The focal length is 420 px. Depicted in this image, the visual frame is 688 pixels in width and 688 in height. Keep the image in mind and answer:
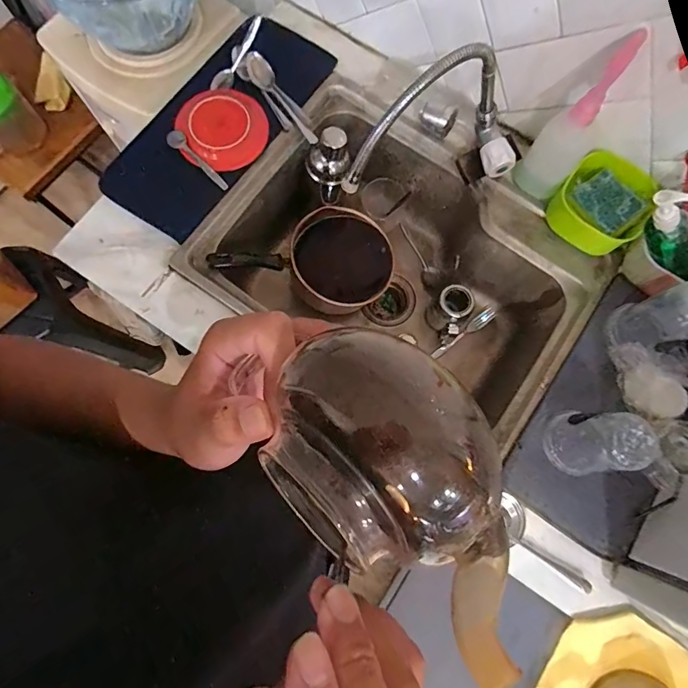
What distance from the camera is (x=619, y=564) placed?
54.8 cm

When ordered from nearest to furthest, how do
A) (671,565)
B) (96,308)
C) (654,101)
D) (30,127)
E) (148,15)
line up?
(671,565)
(654,101)
(148,15)
(30,127)
(96,308)

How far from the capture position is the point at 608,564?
555mm

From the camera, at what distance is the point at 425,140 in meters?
0.705

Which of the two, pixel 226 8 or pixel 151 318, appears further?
pixel 226 8

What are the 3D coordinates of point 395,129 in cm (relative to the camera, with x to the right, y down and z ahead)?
(8.6, -35.4, 69.5)

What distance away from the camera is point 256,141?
65.8 cm

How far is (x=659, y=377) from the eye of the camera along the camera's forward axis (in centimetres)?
60.5

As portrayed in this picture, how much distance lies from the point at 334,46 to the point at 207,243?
42.2cm

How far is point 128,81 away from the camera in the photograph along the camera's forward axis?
28.60 inches

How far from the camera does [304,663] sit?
0.413 feet

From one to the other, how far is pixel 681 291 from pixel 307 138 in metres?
0.582

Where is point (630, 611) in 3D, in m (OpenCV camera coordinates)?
(0.367, 0.342, 0.540)

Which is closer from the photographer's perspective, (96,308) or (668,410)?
(668,410)

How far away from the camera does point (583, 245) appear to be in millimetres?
660

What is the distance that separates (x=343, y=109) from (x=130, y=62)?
14.37 inches

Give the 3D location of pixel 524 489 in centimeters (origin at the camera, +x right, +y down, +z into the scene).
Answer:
(24.1, 19.4, 56.2)

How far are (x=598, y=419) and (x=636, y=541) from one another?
180 mm

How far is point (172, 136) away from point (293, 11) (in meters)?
0.344

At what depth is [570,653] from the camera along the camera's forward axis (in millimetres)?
533

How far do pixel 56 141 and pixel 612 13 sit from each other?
122.8 cm

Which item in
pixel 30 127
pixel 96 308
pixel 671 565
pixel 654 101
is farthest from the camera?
pixel 96 308

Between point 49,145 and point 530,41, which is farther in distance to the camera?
point 49,145
